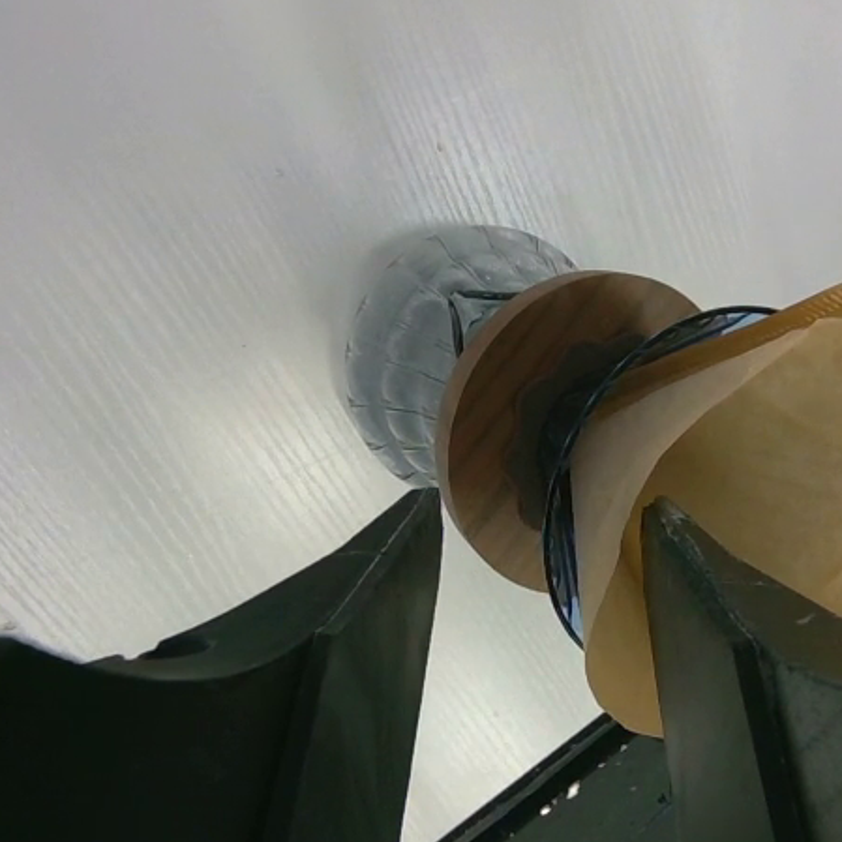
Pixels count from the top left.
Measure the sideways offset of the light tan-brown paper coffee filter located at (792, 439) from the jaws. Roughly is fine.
That's 0.06 m right.
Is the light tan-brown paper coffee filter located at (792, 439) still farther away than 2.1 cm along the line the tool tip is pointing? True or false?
True.
